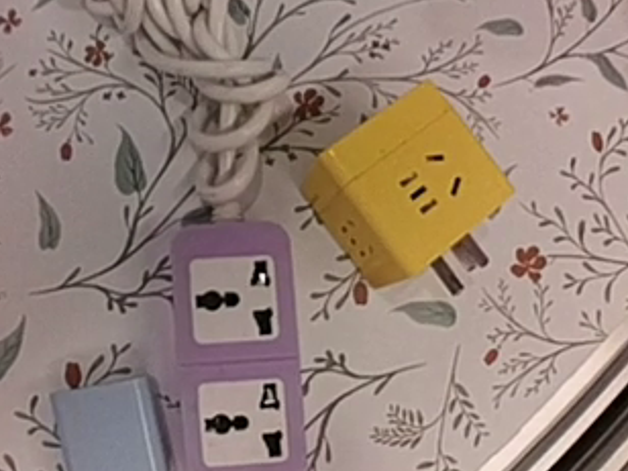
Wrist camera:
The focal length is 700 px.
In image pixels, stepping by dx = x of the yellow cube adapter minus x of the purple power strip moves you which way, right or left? right
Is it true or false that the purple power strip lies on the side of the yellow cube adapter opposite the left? false
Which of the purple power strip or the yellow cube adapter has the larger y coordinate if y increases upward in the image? the yellow cube adapter
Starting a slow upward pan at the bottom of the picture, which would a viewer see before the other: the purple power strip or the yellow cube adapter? the purple power strip
